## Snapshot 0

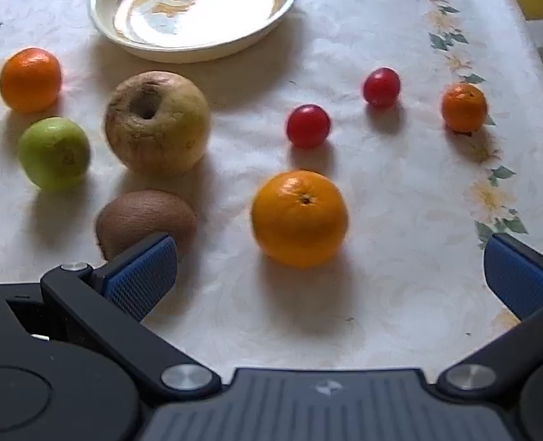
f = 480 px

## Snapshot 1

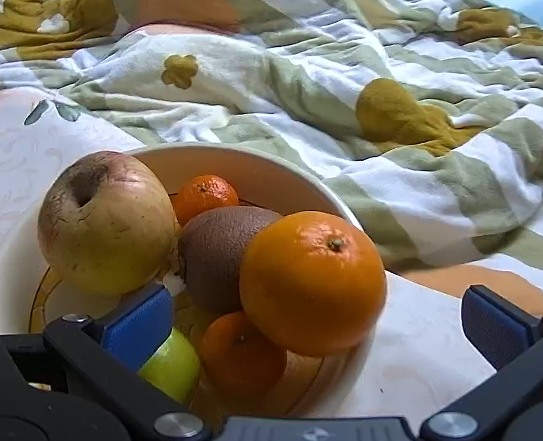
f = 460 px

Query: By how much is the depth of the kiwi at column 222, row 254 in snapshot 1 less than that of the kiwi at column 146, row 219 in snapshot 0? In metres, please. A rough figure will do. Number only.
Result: 0.07
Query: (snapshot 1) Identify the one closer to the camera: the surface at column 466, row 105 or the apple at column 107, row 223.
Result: apple at column 107, row 223
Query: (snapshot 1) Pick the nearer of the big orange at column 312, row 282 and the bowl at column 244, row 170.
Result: big orange
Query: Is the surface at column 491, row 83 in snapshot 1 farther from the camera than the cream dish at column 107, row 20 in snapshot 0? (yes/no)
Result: Yes.
